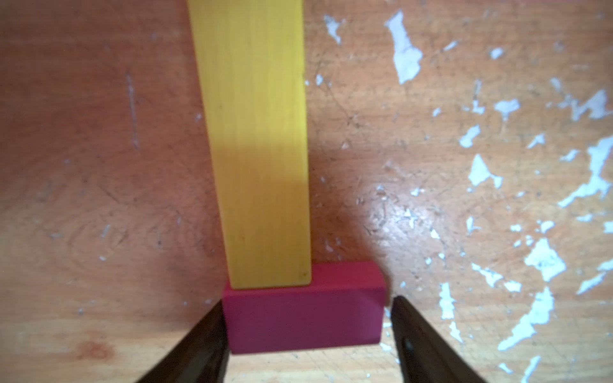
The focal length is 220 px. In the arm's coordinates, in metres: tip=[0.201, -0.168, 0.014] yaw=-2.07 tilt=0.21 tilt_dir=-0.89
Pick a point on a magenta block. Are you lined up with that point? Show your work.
Magenta block: at (303, 308)
Where the gripper would land: (310, 307)
Error right in the image ≈ -0.003 m
Error up in the image ≈ 0.012 m
Image right, in the arm's axes = (cos(yaw), sin(yaw)) = (cos(-2.07), sin(-2.07)) = (-0.479, -0.878)
Image up, in the arm's axes = (-sin(yaw), cos(yaw)) = (0.878, -0.479)
Move = error right · image right + error up · image up = -0.003 · (-0.479, -0.878) + 0.012 · (0.878, -0.479) = (0.012, -0.003) m
New position = tip + move = (0.201, -0.168) + (0.012, -0.003) = (0.213, -0.171) m
Distance to move = √(0.012² + (-0.003)²) = 0.012 m
Lined up (within 0.02 m)? 0.012 < 0.02, so yes
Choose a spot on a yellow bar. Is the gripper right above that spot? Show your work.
Yellow bar: at (258, 142)
Where the gripper would land: (310, 307)
Error right in the image ≈ -0.016 m
Error up in the image ≈ 0.069 m
Image right, in the arm's axes = (cos(yaw), sin(yaw)) = (cos(-2.07), sin(-2.07)) = (-0.479, -0.878)
Image up, in the arm's axes = (-sin(yaw), cos(yaw)) = (0.878, -0.479)
Move = error right · image right + error up · image up = -0.016 · (-0.479, -0.878) + 0.069 · (0.878, -0.479) = (0.068, -0.019) m
New position = tip + move = (0.201, -0.168) + (0.068, -0.019) = (0.269, -0.187) m
Distance to move = √(0.068² + (-0.019)²) = 0.071 m
Lined up (within 0.02 m)? 0.071 ≥ 0.02, so no
